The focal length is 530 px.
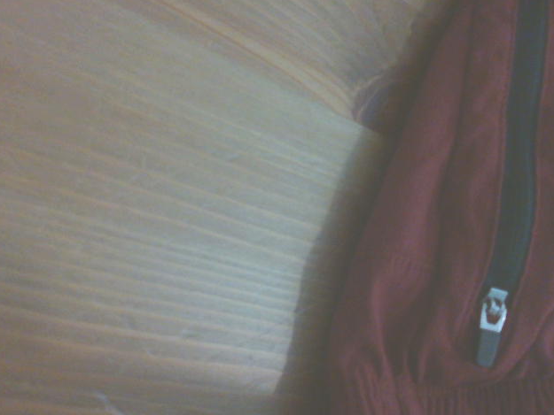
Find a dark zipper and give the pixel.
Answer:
(521, 157)

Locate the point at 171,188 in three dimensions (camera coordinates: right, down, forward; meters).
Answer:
(-0.025, -0.005, 0.129)

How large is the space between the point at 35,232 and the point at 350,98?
9.8 centimetres

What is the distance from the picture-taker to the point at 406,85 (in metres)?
0.180

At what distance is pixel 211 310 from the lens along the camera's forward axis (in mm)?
134

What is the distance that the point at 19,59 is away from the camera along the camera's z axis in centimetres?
11.2

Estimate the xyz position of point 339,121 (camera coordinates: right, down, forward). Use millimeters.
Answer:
(19, -26, 162)

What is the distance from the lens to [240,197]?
139mm

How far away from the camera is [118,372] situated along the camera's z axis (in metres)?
0.121

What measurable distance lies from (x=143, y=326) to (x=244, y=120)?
5.8 centimetres

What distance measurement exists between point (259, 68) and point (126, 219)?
5.5 cm

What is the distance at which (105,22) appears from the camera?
0.404 ft

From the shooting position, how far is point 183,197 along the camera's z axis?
13.0cm

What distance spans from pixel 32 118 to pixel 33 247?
27 mm

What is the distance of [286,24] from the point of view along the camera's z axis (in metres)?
0.153
